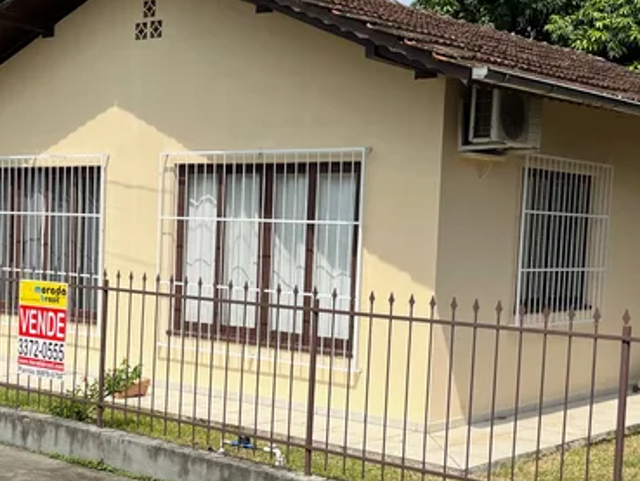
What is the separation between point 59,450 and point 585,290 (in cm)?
518

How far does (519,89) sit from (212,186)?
2.87m

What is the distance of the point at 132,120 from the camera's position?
9747mm

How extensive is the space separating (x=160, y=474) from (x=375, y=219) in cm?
271

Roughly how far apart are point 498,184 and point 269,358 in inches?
90.4

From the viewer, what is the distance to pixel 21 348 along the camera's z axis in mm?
7982

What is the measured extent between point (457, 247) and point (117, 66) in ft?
12.3

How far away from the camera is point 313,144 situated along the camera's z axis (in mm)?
8729

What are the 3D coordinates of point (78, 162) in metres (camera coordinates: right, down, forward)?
(-2.34, -0.76, 10.09)

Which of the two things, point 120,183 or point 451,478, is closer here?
point 451,478

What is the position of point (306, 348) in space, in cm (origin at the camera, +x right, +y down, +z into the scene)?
(-12, 88, 865)

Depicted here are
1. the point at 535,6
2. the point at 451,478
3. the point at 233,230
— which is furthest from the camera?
the point at 535,6

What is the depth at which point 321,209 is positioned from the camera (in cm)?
877

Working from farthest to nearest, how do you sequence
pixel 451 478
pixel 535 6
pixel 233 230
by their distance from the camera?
pixel 535 6, pixel 233 230, pixel 451 478

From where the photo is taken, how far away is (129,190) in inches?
384

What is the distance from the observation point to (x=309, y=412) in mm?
6309

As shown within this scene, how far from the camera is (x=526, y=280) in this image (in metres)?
9.25

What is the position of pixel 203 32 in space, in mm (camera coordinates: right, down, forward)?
(-1035, -1833, 9376)

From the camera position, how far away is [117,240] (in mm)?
9804

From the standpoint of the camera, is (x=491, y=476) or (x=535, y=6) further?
(x=535, y=6)

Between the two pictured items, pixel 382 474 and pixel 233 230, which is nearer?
pixel 382 474

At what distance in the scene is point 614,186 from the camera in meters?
10.4

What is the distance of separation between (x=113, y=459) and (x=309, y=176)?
9.75 feet
